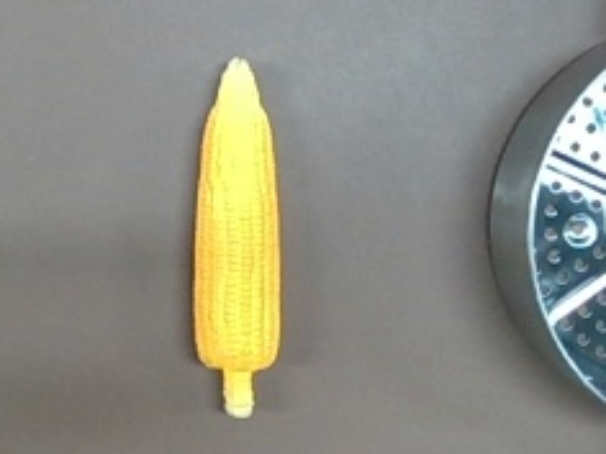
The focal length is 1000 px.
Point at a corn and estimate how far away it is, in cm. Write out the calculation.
Pixel: (234, 244)
Opposite edges: (236, 60), (236, 416)
Apparent size = 416 - 60 = 356 px
Actual size: about 20.7 cm
Distance from the camera = focal length * actual size / apparent size = 1000 * 20.7 / 356 = 58.1 cm
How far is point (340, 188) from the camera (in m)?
0.596
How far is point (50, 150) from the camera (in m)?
0.597
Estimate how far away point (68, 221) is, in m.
0.602
